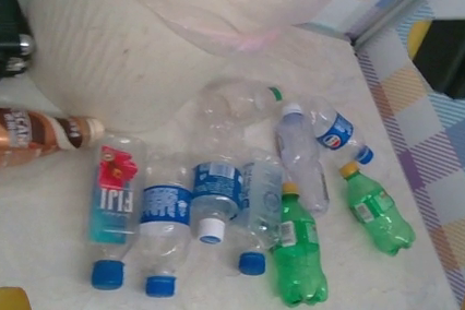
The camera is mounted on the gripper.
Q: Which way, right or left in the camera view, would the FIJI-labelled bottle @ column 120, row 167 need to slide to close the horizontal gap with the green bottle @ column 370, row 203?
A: right
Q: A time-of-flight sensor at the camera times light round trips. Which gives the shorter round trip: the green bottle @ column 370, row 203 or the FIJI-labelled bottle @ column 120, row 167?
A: the FIJI-labelled bottle
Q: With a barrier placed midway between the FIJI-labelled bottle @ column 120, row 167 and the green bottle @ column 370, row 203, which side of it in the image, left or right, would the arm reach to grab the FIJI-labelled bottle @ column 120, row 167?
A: left
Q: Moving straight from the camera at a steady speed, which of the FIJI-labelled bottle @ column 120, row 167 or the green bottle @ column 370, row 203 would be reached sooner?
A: the FIJI-labelled bottle
